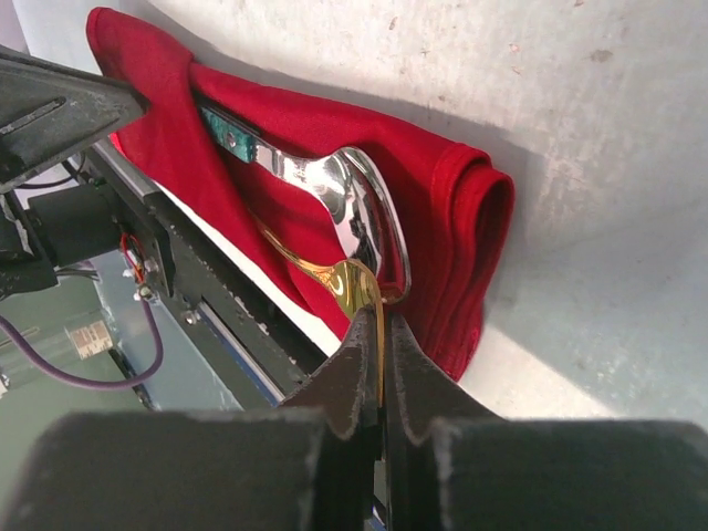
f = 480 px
What is the depth separation between point <493, 428> and point <419, 304>, the farther of the two?
A. 218 millimeters
B. 53 millimeters
C. 443 millimeters
D. 108 millimeters
D.
Work out which of point <663, 472> and point <77, 279> is closer to the camera.
A. point <77, 279>
B. point <663, 472>
B.
How much distance lies between point <77, 279> and point <384, 103>, point to point?
A. 540 millimeters
B. 839 millimeters
C. 347 millimeters
B.
how far away is point <554, 34> from the camera in this shot
A. 212 millimeters
B. 99 millimeters
B.
Taking depth into account, what's the distance between point <554, 34> and point <663, 472>?
A. 56 millimeters
B. 96 millimeters
B.
Can you tell how far point <91, 129> is from the camera?
A. 147 millimeters
B. 433 millimeters
C. 743 millimeters
D. 252 millimeters
D.
